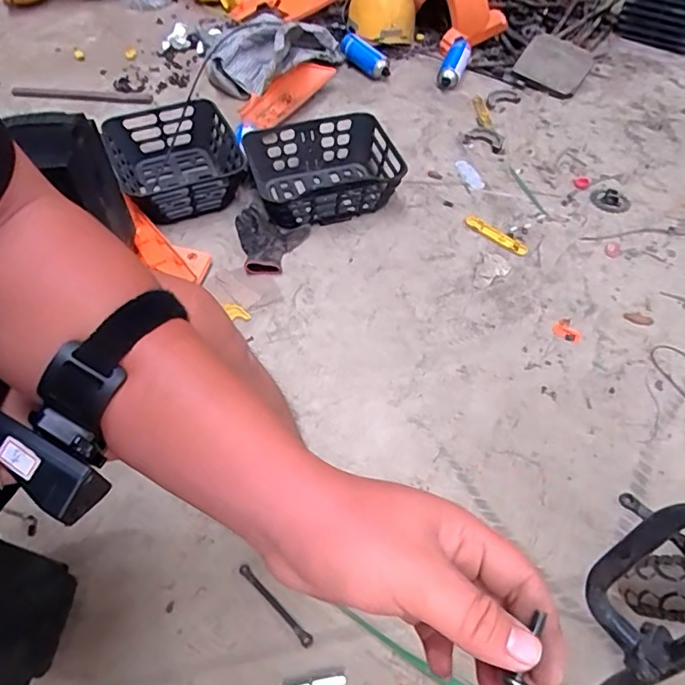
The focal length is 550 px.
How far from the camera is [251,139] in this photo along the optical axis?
121.6 cm

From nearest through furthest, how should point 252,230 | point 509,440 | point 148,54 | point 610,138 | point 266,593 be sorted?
point 266,593, point 509,440, point 252,230, point 610,138, point 148,54

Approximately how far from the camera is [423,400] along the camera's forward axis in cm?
94.5

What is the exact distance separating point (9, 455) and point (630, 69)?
5.975 ft

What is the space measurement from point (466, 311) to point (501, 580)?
0.828m

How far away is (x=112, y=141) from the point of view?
1.217 m

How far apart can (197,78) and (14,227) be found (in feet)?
4.444

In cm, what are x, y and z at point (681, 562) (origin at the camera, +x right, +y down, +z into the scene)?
(33.3, 21.6, 53.9)

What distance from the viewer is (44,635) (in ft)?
2.149

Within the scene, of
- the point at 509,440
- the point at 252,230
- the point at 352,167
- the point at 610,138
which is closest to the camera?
the point at 509,440

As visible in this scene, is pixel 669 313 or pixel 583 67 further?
pixel 583 67

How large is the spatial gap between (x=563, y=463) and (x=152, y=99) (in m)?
1.325

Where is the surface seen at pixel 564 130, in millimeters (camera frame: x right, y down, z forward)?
(554, -528, 1367)

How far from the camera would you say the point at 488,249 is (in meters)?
1.137

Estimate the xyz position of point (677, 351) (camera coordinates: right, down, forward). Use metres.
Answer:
(0.612, 0.017, 1.001)

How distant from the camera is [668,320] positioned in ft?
3.432

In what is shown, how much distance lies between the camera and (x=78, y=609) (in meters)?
0.742

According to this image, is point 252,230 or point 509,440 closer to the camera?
point 509,440

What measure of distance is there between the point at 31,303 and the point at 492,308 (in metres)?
0.879

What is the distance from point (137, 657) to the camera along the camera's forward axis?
2.319 feet

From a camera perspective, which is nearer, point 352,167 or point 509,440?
point 509,440

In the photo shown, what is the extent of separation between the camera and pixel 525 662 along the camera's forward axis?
228 mm

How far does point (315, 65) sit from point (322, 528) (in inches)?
55.47
